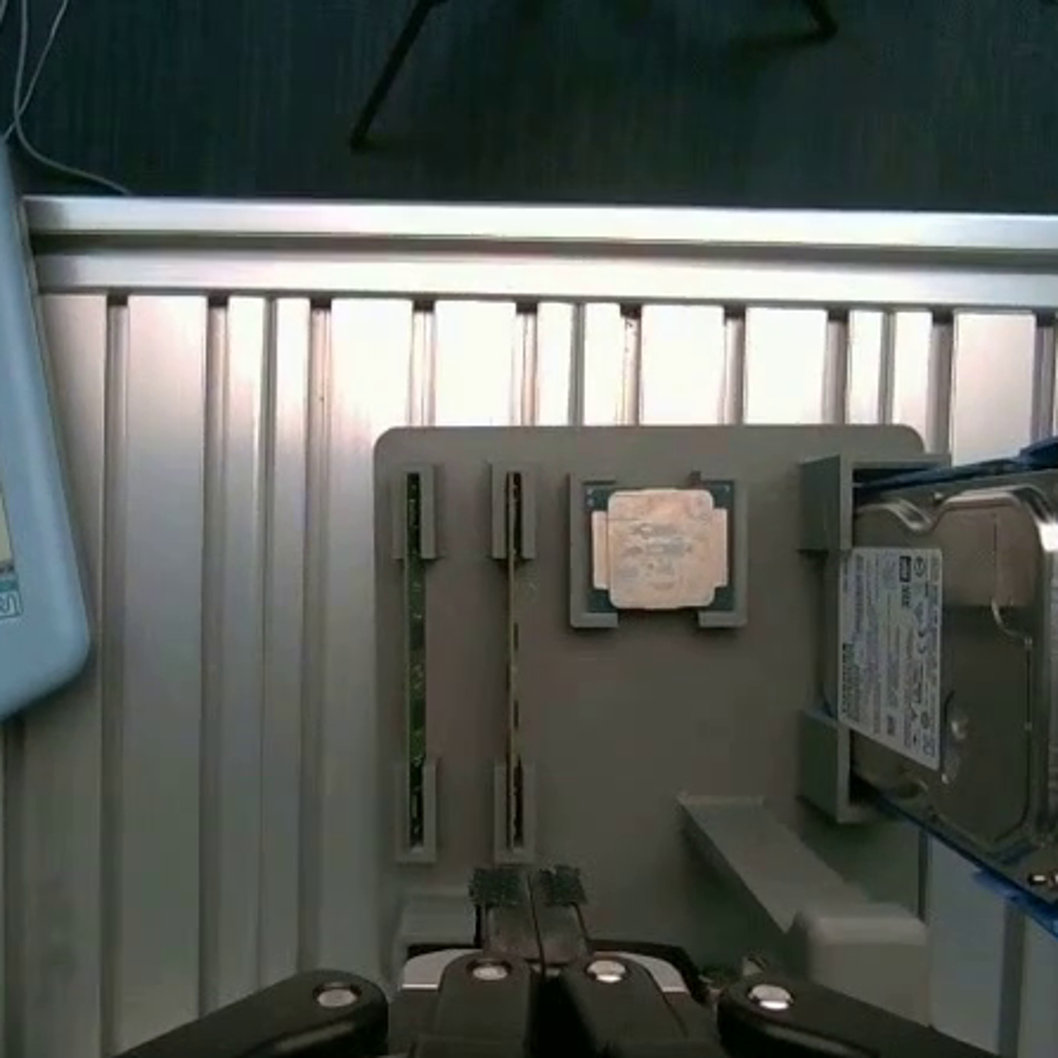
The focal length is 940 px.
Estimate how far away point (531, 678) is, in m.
0.354
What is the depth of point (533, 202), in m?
1.151
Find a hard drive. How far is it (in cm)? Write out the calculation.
Position in the image: (992, 692)
Edge pixels: (994, 871), (999, 466)
Apparent size = √((999 − 994)² + (871 − 466)²) = 405 px
Physical size ≈ 10.3 cm
Depth = focal length × physical size ÷ apparent size = 940 × 10.3 ÷ 405 = 23.9 cm
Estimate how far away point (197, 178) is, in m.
1.164
